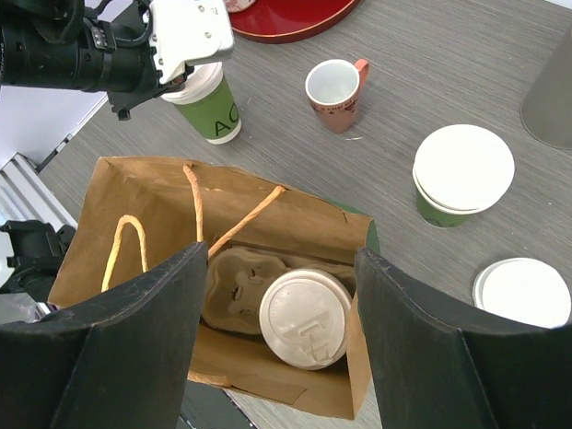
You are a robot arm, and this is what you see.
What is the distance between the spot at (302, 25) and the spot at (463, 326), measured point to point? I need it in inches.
24.7 inches
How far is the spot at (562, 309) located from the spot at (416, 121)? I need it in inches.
11.2 inches
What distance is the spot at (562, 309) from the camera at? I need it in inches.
14.6 inches
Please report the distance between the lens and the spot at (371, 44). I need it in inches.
22.1 inches
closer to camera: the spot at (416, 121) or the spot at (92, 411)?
The spot at (92, 411)
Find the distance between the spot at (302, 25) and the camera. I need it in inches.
23.6 inches
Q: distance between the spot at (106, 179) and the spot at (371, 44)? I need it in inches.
18.2 inches
